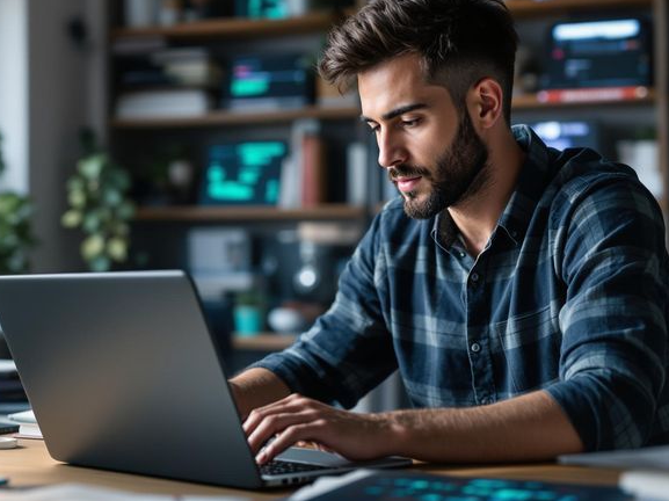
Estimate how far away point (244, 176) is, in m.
4.01
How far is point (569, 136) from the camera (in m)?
3.66
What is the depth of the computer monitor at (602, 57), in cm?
355.5
